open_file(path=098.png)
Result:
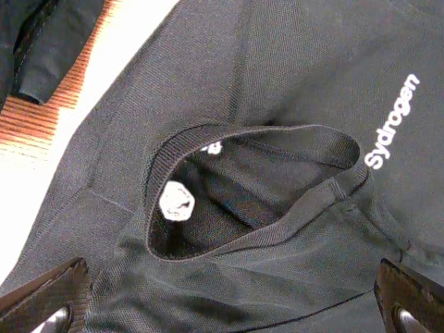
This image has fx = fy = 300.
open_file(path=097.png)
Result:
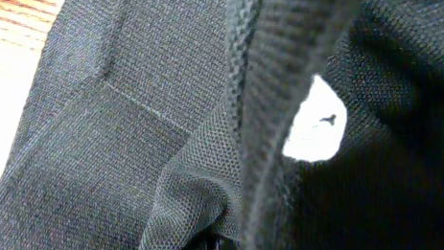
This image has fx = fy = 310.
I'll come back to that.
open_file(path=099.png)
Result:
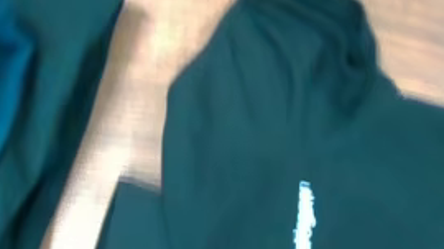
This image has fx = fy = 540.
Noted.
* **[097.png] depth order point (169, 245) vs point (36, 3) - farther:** Point (36, 3)
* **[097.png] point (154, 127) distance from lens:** 3.4 inches
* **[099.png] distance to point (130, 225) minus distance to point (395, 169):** -2.4 inches
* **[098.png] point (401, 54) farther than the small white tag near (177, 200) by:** 1.8 inches
